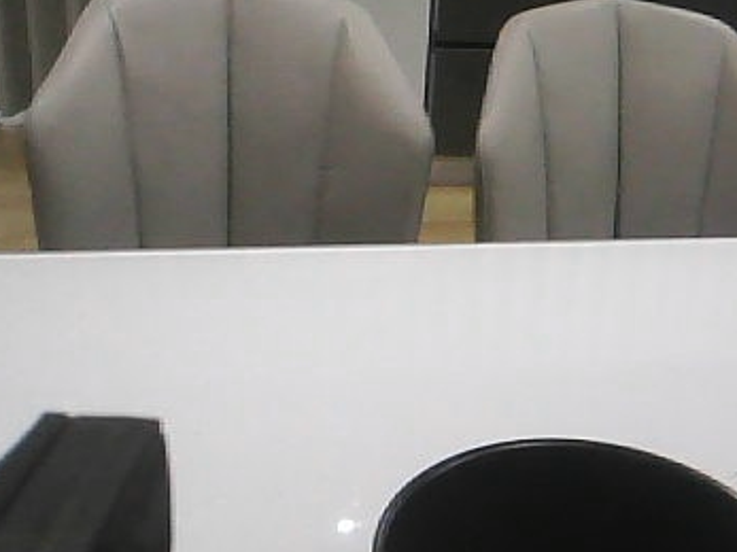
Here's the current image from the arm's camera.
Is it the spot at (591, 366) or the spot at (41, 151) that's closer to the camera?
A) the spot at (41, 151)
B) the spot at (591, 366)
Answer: B)
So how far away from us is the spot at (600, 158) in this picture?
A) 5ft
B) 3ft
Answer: A)
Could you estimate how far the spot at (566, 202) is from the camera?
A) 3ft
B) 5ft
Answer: B)
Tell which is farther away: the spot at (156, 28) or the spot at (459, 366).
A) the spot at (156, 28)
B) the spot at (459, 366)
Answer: A)
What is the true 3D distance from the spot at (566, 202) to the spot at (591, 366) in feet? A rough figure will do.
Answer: 2ft
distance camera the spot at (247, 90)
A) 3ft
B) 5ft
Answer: B)
